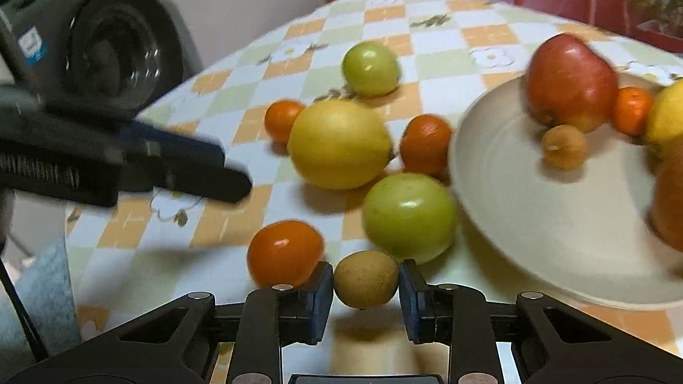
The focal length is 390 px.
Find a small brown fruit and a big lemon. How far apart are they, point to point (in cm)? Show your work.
Small brown fruit: at (564, 146), depth ≈ 19.4 cm
Big lemon: at (338, 146), depth ≈ 21.4 cm
Gap in the image plane ≈ 12.6 cm
Depth gap = 21.4 - 19.4 = 2.0 cm
Straight-line distance = √(gap in the image plane² + depth gap²) = √(12.6² + 2.0²) = 12.8 cm
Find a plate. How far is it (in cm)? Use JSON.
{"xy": [576, 230], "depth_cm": 18.0}
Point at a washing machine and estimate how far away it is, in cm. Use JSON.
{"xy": [95, 33], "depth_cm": 87.4}
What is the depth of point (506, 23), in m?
0.38
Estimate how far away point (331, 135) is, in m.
0.21
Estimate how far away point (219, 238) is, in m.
0.24
